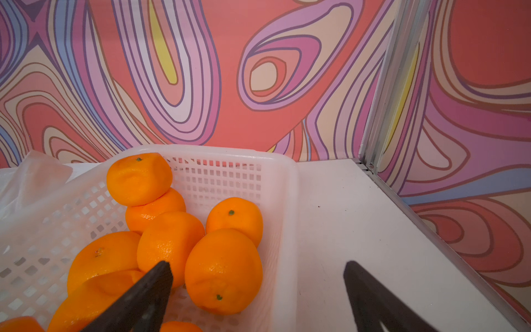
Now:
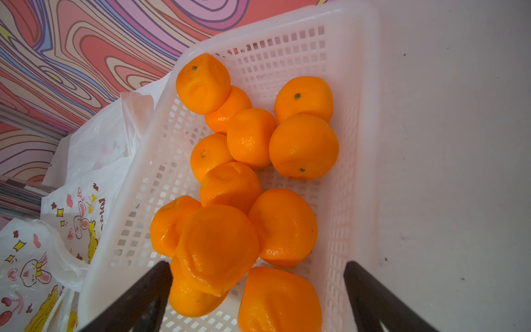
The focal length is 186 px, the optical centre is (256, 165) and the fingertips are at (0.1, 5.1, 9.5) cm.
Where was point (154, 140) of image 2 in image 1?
[36, 218]
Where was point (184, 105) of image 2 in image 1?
[108, 190]
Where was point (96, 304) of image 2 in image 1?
out of view
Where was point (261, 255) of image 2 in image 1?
out of view
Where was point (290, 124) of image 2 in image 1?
[218, 236]
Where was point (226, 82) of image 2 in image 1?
[167, 182]
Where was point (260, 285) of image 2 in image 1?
out of view
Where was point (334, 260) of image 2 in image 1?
out of view
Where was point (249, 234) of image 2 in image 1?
out of view
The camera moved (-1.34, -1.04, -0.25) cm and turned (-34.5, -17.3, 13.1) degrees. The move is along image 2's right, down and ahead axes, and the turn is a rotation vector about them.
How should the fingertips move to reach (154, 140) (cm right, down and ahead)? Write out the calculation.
Same point in image 1: (36, 218)
Lens distortion: small, but non-square pixels can throw off triangulation
Estimated depth ~ 23.1 cm
Right of the camera ~ -12.7 cm
Down from the camera ~ -2.9 cm
From the fingertips = (right, down, depth) - fingertips = (-12.7, -2.9, 23.1) - (0.1, 5.1, 9.5) = (-12.8, -8.0, 13.6) cm
Would closing now pinch that exact spot? no
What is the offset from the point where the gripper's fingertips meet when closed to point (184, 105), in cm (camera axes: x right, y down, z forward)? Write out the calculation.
Same point in image 1: (108, 190)
Lens distortion: small, but non-square pixels can throw off triangulation
Estimated depth ~ 24.1 cm
Right of the camera ~ -9.3 cm
Down from the camera ~ -7.3 cm
From the fingertips = (right, down, depth) - fingertips = (-9.3, -7.3, 24.1) - (0.1, 5.1, 9.5) = (-9.4, -12.4, 14.6) cm
Would closing now pinch that exact spot? no
